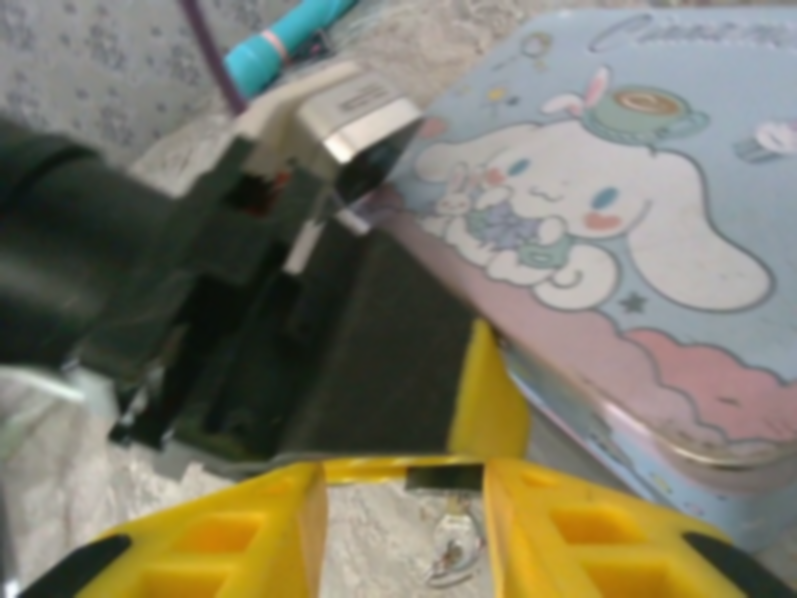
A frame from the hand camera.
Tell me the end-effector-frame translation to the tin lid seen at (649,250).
60 mm to the right, 32 mm up and 43 mm forward

